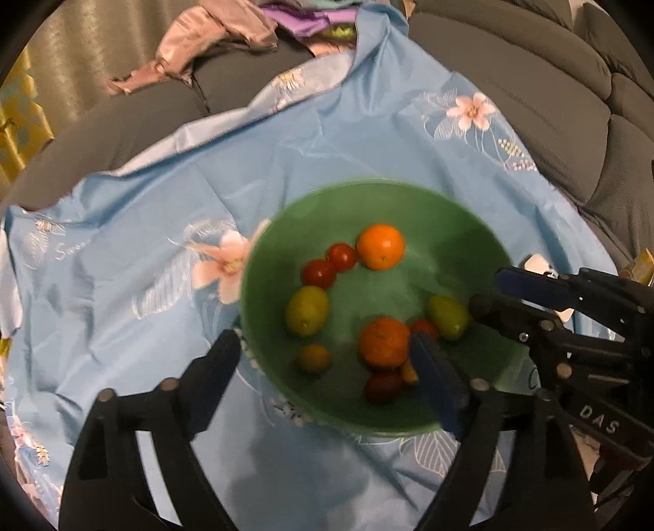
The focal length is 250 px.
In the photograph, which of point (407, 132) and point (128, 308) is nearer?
point (128, 308)

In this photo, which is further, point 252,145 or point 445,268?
point 252,145

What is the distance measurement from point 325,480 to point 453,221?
9.64 inches

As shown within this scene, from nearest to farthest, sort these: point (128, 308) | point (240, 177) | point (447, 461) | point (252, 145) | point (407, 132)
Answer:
point (447, 461) → point (128, 308) → point (240, 177) → point (252, 145) → point (407, 132)

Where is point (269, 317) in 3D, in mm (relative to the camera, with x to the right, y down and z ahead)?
(-44, 38, 185)

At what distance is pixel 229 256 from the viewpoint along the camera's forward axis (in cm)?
24.7

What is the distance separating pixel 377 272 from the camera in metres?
0.25

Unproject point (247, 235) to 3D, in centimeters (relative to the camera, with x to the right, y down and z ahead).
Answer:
(-9.1, -3.6, 27.3)

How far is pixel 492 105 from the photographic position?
367 mm

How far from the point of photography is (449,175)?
315mm

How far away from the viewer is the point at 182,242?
27.8 centimetres

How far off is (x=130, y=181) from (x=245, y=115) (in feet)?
0.81

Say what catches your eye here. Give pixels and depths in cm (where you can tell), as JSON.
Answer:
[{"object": "grey sofa", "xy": [531, 82]}, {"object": "green bowl", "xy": [458, 229], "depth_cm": 20.5}]

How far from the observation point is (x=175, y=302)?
0.723ft

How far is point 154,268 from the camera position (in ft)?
0.83

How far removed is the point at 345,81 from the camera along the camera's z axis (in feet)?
1.39

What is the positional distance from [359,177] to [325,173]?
0.05m

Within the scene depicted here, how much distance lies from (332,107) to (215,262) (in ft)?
1.25
